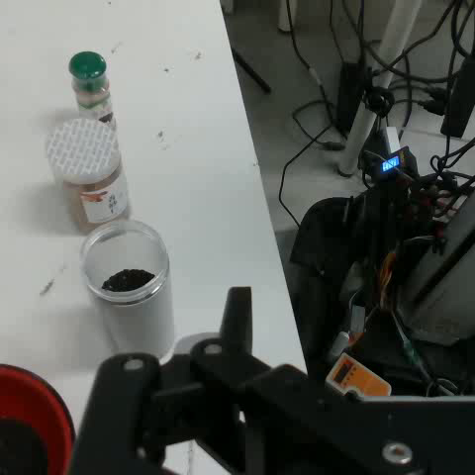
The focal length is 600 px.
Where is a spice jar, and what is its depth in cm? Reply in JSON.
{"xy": [81, 147], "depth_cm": 54.9}
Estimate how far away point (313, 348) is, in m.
1.036
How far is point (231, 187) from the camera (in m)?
0.692
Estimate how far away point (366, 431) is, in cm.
10.1
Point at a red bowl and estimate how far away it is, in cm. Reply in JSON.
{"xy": [4, 391], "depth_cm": 52.3}
